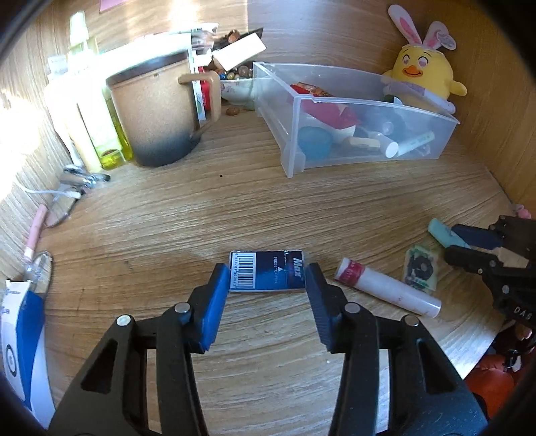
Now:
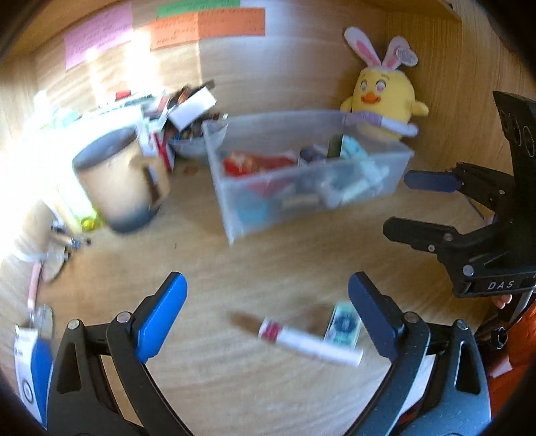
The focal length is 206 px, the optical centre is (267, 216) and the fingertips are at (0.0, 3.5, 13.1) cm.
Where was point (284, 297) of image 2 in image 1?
[357, 237]
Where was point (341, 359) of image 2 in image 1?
[422, 307]
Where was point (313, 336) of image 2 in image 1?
[394, 280]
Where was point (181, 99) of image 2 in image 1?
[231, 39]
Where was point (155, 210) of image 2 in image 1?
[196, 140]
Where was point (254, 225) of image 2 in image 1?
[314, 161]
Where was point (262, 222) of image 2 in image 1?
[323, 158]
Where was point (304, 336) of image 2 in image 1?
[386, 280]
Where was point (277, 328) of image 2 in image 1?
[359, 267]
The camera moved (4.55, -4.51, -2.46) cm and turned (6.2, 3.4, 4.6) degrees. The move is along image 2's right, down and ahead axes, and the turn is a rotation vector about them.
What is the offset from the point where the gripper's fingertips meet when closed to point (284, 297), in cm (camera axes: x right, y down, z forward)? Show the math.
Same point in image 1: (357, 237)
Lens distortion: too large to triangulate
Depth by eye ≈ 17.3 cm
Right of the camera ≈ 1.5 cm
Down from the camera ≈ 7.2 cm
From the fingertips = (right, down, depth) - fingertips = (1.5, 7.2, 17.3) - (0.0, 3.5, 13.1) = (1.5, 3.7, 4.2) cm
If I closed now, would that point be between the fingertips? no
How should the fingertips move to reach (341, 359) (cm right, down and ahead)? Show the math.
Same point in image 1: (422, 307)
Lens distortion: too large to triangulate
Depth by eye ≈ 12.0 cm
Right of the camera ≈ 5.6 cm
Down from the camera ≈ 10.6 cm
From the fingertips = (right, down, depth) - fingertips = (5.6, 10.6, 12.0) - (0.0, 3.5, 13.1) = (5.6, 7.1, -1.1) cm
If I closed now, would that point be between the fingertips? no
